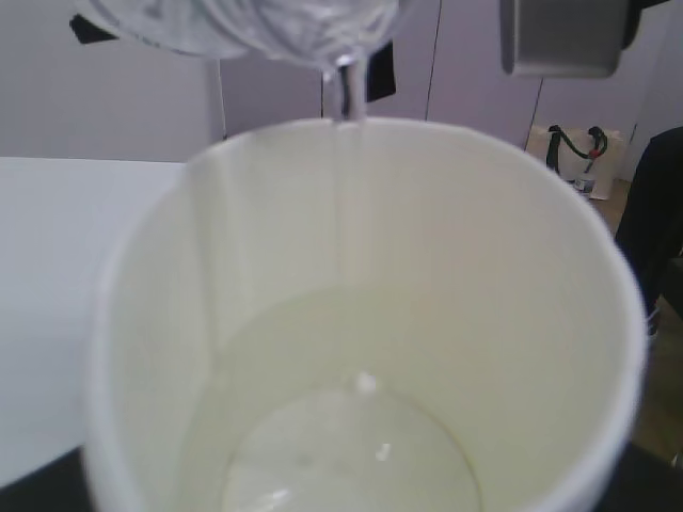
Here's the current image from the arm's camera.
the depth at the spot at [50, 374]?
Answer: 0.9 ft
distance camera the spot at [279, 96]
Answer: 6.5 ft
How far does the camera sit from the spot at [197, 97]?
Answer: 5.5 ft
Can you tell how far the spot at [451, 101] is from the camera?
Answer: 6.3 ft
So how far away from us is the spot at [180, 69] in this picture?
Answer: 4.8 ft
